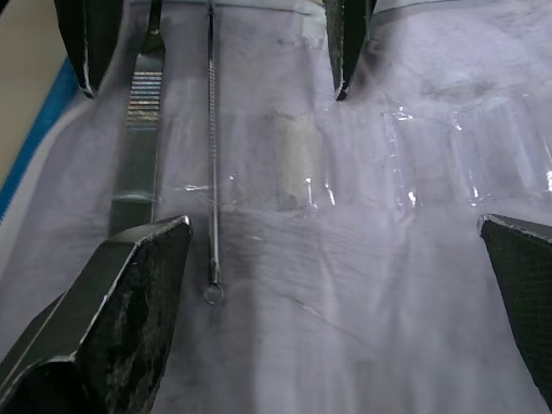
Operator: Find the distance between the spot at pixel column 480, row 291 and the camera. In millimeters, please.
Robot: It's 96 mm away.
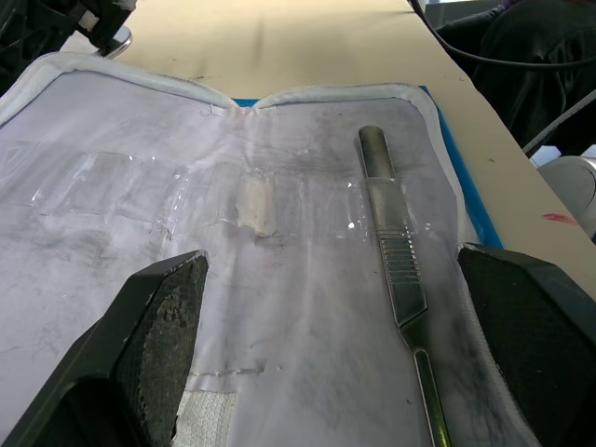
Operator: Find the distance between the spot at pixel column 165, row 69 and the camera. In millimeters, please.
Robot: It's 192 mm away.
